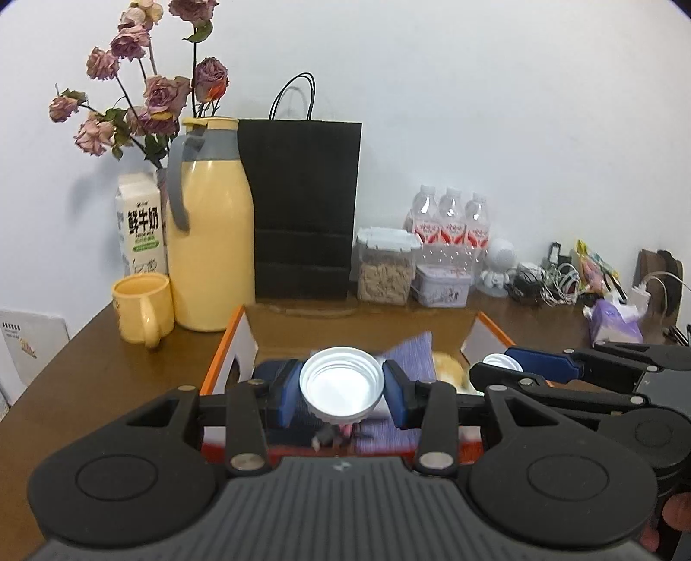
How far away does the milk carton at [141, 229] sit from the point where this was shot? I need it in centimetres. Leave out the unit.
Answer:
46.6
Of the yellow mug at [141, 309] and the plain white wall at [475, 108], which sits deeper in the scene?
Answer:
plain white wall
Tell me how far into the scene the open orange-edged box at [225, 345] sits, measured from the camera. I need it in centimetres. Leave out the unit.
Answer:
30.1
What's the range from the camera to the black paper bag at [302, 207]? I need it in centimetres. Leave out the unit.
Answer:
54.8
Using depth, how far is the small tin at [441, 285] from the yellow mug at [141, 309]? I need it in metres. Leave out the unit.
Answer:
0.513
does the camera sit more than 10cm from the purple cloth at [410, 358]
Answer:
yes
